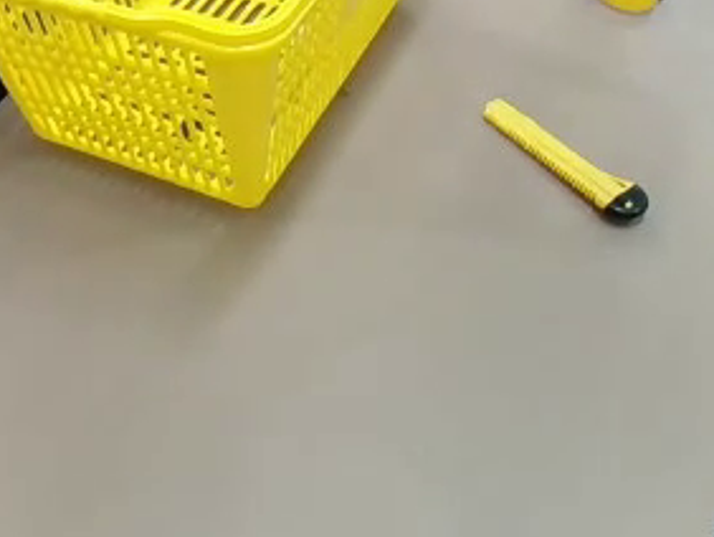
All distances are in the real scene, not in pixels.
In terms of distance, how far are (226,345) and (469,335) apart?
0.153m

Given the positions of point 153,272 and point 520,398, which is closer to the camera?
point 520,398

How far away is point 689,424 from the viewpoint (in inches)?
21.56

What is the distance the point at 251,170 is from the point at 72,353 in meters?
0.161

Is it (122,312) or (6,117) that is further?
(6,117)

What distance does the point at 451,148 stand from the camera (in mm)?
670

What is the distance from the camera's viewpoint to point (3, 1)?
1.611 feet

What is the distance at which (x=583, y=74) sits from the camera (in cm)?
72.7

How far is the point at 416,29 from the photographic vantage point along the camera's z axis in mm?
747

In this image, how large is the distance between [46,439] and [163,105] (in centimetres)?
21.3

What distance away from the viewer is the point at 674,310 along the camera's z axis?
59.7 cm

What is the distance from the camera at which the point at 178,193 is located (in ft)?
2.081

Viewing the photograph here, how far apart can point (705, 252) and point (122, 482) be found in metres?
0.428

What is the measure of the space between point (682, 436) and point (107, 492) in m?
0.352

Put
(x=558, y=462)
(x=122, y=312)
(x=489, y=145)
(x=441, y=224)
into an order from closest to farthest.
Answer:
(x=558, y=462)
(x=122, y=312)
(x=441, y=224)
(x=489, y=145)

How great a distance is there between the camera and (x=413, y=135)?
0.675 m

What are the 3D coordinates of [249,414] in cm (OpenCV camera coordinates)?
(-6.4, 8.6, 53.8)

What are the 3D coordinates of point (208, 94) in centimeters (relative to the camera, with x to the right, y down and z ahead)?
(-8.3, -10.0, 51.5)

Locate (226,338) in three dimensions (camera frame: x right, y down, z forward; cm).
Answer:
(-8.1, 4.3, 56.8)

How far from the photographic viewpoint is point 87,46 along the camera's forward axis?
513 mm

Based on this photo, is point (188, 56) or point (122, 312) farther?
point (122, 312)

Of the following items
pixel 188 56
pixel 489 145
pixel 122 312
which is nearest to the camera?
pixel 188 56

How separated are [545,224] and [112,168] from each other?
31.0cm
